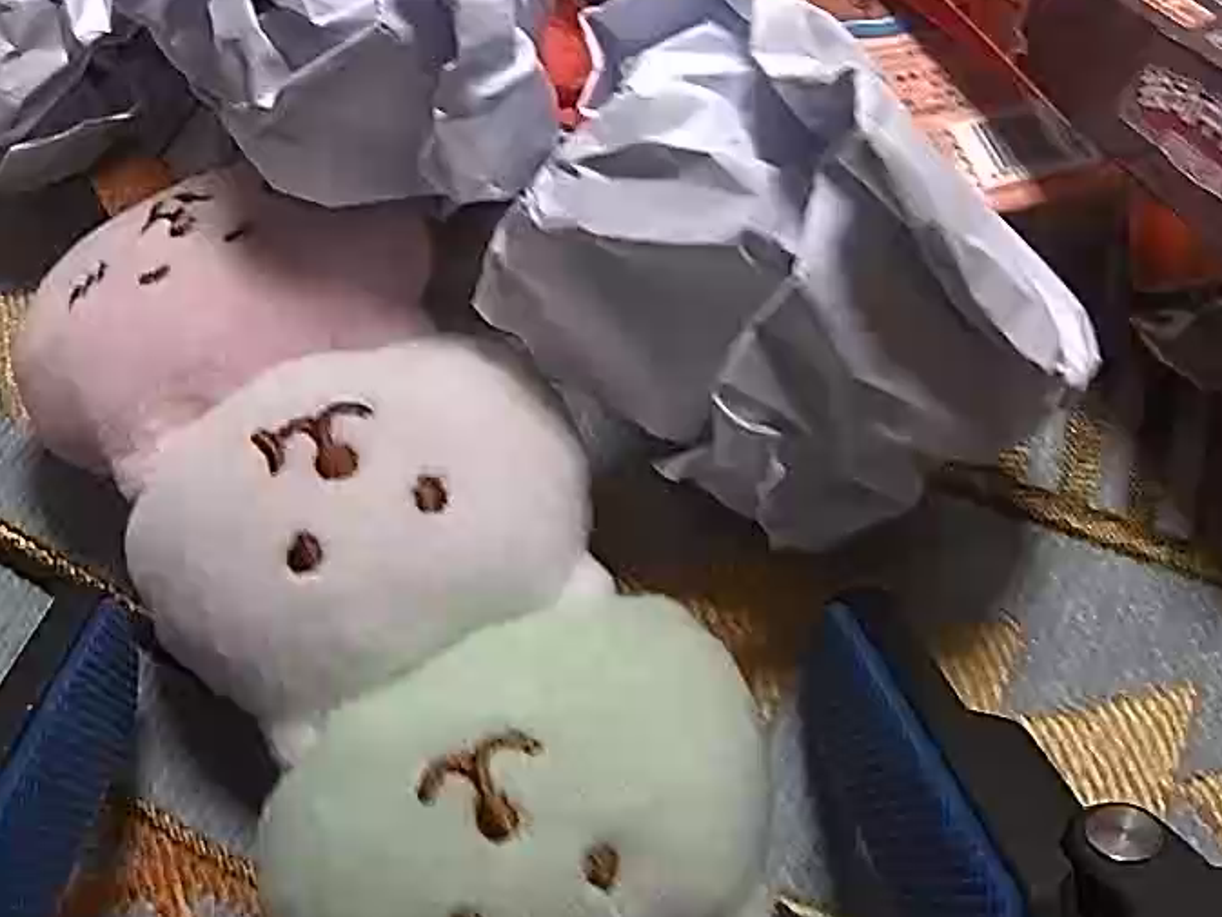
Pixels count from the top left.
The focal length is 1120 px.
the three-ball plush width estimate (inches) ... 1.9
